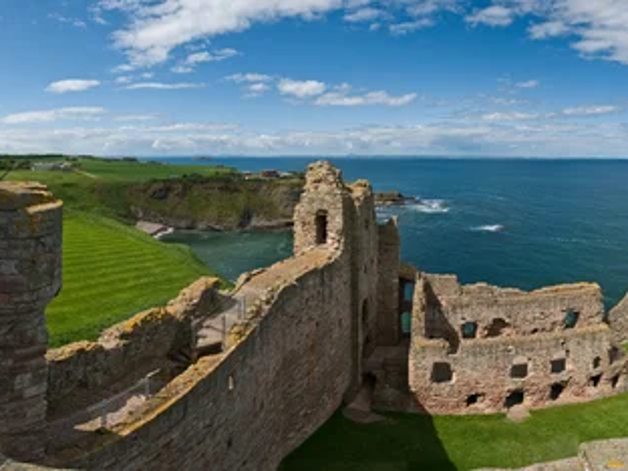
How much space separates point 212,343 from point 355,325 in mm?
11272

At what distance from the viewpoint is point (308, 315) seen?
22.3 metres

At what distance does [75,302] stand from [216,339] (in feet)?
76.2

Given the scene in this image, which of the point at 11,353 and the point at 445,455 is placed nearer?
the point at 11,353

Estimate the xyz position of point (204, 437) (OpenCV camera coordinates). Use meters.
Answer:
(-2.21, 4.08, 14.12)

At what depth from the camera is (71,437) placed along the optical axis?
435 inches

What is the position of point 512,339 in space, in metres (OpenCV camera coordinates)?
(7.96, 4.16, 27.83)

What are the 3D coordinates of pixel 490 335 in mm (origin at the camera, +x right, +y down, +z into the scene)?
(8060, 4558, 31731)

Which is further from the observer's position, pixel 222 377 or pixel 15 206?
pixel 222 377

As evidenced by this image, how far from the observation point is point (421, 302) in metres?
29.2

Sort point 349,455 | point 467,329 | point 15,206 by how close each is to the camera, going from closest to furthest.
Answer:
point 15,206
point 349,455
point 467,329

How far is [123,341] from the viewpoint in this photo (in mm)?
16108

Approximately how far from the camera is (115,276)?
45.8m

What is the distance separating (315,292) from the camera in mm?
22676

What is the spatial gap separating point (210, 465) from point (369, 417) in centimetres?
1242

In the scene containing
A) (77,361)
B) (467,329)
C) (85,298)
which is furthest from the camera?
(467,329)

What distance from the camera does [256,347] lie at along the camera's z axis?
17580 millimetres

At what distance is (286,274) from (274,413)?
471cm

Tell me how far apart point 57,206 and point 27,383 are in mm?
2581

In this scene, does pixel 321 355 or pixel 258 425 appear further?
pixel 321 355

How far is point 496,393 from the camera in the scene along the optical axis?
27.5 meters

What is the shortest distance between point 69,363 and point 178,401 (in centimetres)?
280

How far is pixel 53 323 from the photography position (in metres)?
33.5
